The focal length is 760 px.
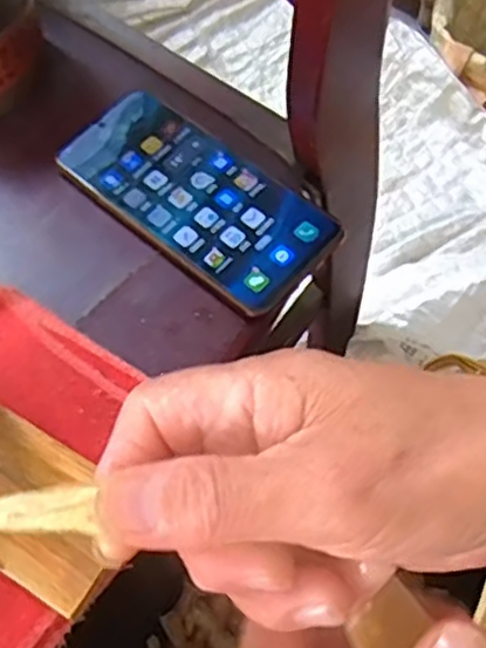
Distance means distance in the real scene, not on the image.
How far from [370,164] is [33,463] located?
276 millimetres

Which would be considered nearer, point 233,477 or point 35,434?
point 233,477

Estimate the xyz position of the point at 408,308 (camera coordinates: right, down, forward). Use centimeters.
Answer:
(14.3, -1.3, 66.5)

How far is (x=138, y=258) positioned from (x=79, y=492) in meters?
0.231

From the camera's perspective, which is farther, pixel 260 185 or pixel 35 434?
pixel 260 185

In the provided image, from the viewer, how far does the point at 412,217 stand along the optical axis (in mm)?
900

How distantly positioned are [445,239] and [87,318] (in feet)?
1.914

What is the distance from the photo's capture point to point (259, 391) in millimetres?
215

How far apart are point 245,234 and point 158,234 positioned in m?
0.049

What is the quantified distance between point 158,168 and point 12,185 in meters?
0.090

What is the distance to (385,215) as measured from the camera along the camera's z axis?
91.5 centimetres

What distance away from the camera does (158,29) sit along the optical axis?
1.044 m

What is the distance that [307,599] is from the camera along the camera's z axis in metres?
0.211

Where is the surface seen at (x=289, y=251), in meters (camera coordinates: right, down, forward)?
(0.025, -0.040, 0.417)

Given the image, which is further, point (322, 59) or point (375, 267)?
point (375, 267)

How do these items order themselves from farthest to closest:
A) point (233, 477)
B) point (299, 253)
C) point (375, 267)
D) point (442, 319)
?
point (375, 267)
point (442, 319)
point (299, 253)
point (233, 477)

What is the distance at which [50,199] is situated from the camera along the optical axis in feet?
1.488

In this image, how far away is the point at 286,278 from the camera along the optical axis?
412mm

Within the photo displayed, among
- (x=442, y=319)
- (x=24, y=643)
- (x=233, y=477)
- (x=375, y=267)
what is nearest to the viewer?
(x=233, y=477)

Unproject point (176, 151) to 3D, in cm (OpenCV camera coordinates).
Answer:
(-3.9, -10.2, 45.1)

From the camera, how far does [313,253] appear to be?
41.6 centimetres

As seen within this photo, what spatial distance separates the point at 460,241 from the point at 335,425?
28.75 inches

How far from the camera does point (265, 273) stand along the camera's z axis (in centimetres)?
41.2
